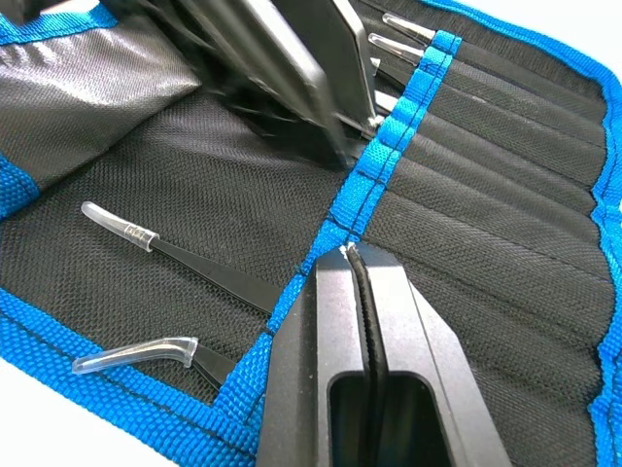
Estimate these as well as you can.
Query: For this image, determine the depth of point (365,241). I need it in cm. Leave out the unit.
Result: 12
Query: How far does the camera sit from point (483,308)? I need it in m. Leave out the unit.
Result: 0.10
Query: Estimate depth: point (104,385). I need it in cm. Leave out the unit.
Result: 9
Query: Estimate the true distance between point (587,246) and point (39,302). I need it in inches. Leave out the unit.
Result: 7
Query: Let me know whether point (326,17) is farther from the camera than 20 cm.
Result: no
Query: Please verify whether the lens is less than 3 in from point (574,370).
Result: no
